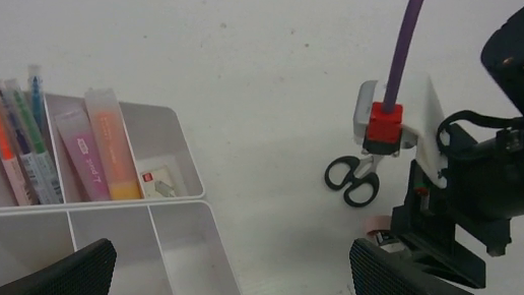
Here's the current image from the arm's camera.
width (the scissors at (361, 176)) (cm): 6.1
